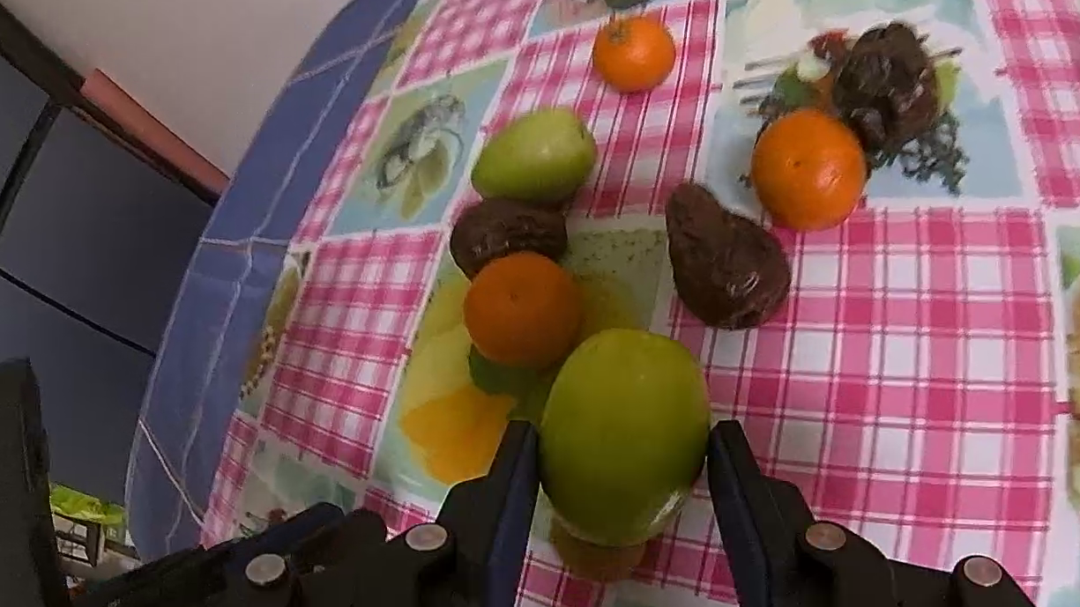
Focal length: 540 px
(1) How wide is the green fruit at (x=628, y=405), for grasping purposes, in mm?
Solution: 35
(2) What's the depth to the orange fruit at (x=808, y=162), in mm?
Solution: 142
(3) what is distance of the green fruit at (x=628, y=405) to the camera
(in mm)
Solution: 106
